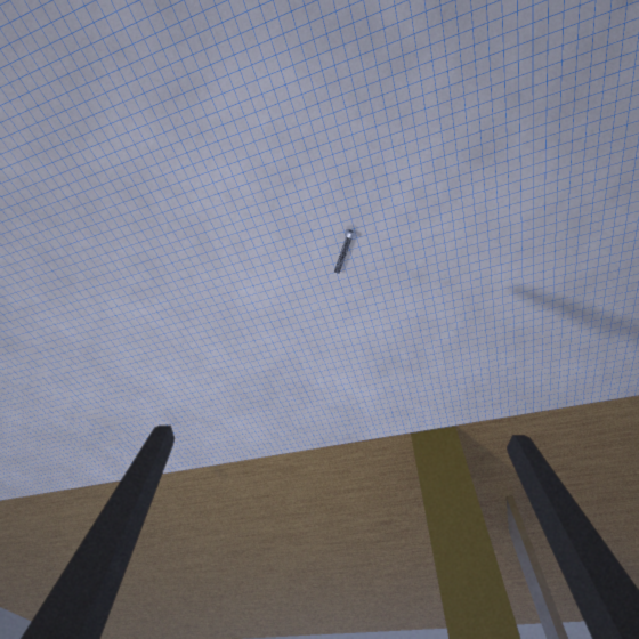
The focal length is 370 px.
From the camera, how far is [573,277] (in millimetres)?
343

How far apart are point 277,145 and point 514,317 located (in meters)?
0.275

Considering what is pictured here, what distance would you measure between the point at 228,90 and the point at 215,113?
19mm

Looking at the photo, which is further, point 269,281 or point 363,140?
point 269,281

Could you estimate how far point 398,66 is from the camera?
0.836 ft

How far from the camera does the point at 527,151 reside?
282 mm

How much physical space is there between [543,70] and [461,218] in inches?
4.29

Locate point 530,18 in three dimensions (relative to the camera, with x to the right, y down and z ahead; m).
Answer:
(0.134, -0.191, 0.237)

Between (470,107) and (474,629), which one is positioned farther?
(474,629)

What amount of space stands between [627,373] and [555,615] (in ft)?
6.560

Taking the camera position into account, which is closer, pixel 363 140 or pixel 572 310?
pixel 363 140

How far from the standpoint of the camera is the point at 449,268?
1.125ft

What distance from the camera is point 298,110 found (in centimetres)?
27.3

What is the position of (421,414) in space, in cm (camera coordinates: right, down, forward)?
(12.6, 11.8, 46.2)

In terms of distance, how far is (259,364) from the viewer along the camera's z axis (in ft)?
1.390

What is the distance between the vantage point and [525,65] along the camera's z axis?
0.252 metres

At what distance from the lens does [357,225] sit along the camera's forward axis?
322 mm

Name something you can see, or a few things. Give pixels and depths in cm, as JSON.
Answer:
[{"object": "bolt", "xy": [345, 249], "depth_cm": 32.8}]
